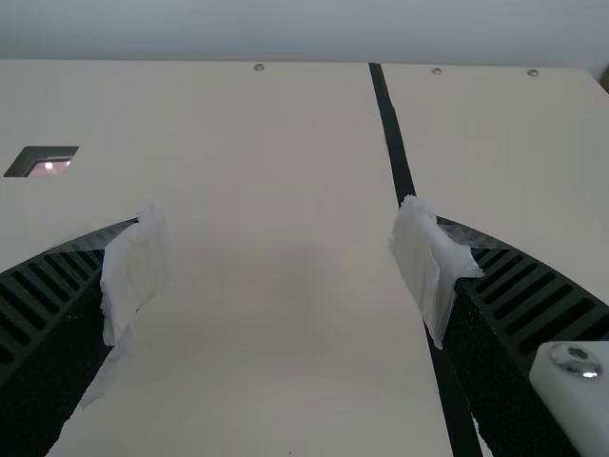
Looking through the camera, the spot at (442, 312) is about four inches away.
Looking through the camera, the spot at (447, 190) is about sixteen inches away.
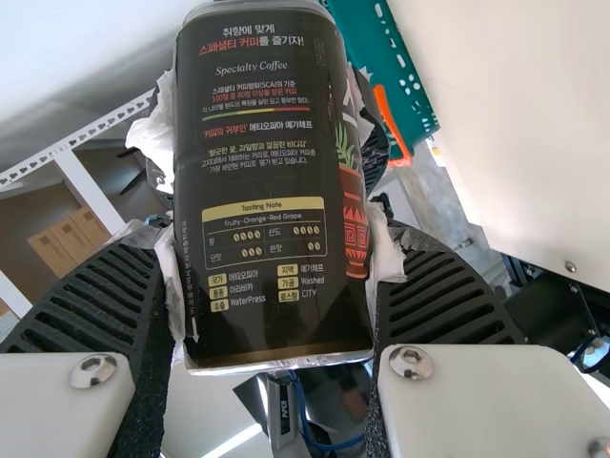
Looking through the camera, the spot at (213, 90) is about four inches away.
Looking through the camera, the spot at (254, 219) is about four inches away.
